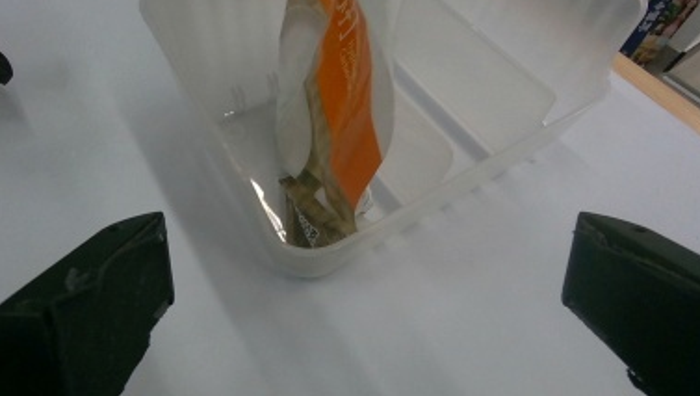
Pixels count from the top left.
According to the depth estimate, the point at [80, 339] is 0.058 m from the camera.
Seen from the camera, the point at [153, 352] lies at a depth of 0.182 m.
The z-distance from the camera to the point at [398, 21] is 0.285 m.
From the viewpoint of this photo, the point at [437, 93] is 0.286 m away.
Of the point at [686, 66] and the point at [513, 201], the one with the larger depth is the point at [686, 66].
